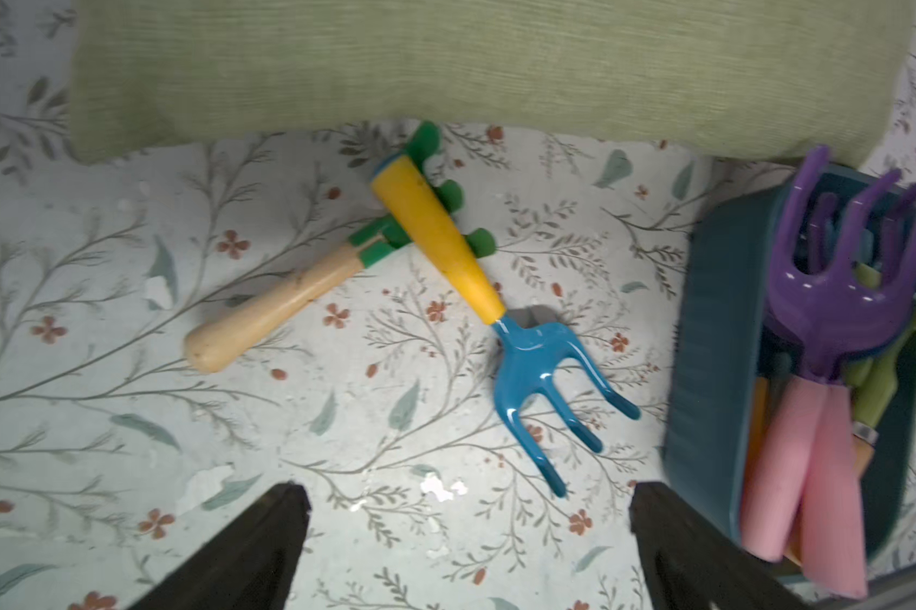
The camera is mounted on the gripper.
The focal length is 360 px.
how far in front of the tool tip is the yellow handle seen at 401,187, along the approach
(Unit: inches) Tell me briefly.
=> 5.3 inches in the pointing direction.
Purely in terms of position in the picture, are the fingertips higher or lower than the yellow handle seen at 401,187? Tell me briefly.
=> The fingertips are lower in the picture.
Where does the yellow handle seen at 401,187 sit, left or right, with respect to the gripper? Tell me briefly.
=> Left, I think.
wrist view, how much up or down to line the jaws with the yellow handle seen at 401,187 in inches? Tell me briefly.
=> Just 2.0 inches up.
